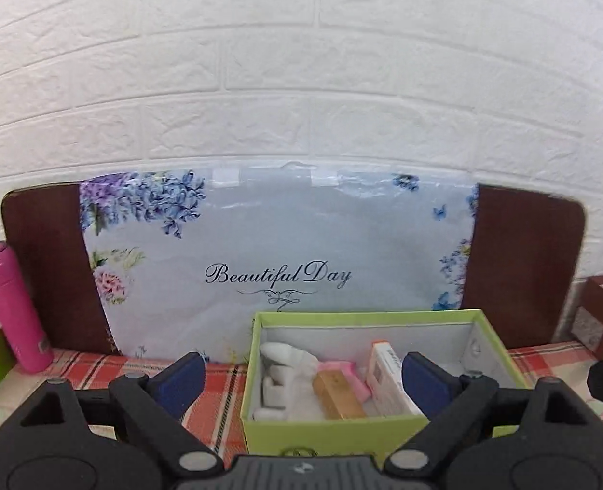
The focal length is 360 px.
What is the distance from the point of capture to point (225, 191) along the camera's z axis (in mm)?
386

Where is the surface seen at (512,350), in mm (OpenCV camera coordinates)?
(325, 157, 466)

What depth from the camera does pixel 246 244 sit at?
0.407m

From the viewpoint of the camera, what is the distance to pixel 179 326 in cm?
44.7

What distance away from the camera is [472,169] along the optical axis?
406 millimetres

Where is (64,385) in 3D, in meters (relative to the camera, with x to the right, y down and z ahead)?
(-0.067, 0.038, 0.079)

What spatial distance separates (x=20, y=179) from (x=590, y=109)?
0.821m

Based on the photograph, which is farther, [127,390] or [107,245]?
[107,245]

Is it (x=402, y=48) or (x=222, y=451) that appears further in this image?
(x=402, y=48)

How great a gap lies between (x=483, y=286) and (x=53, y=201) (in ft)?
1.912

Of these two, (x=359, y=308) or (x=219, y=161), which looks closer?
(x=219, y=161)

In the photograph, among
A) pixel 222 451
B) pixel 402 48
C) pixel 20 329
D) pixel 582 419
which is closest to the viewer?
pixel 582 419

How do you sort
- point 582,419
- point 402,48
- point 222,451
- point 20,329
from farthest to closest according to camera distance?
point 20,329, point 402,48, point 222,451, point 582,419

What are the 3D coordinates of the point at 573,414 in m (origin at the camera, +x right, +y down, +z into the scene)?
(0.071, 0.042, 0.065)

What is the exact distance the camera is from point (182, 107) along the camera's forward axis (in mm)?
372

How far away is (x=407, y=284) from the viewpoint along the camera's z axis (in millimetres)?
432

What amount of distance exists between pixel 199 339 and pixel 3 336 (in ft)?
1.048

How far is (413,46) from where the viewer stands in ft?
1.153

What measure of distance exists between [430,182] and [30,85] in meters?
0.530

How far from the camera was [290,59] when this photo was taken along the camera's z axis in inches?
14.07

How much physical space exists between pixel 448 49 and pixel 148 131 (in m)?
0.363

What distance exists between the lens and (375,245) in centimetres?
41.3

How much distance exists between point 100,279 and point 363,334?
34.4 centimetres
